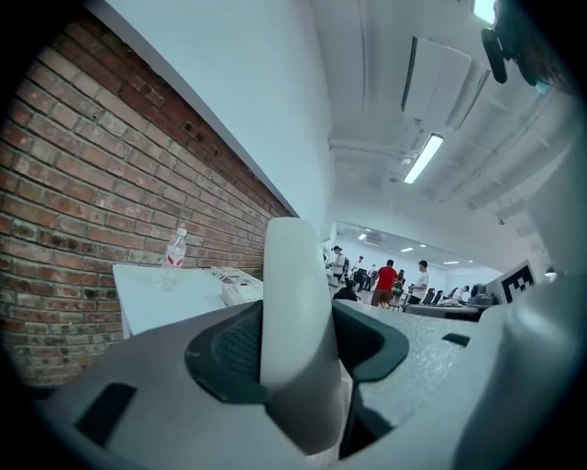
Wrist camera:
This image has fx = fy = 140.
The scene depth at the handset at (296, 303) is 9 cm.
Out of the spot at (183, 195) and the spot at (312, 327), the one further from the camera is the spot at (183, 195).
The spot at (333, 219) lies at roughly 332 cm from the camera.
The spot at (408, 264) has a depth from the camera of 378 cm.
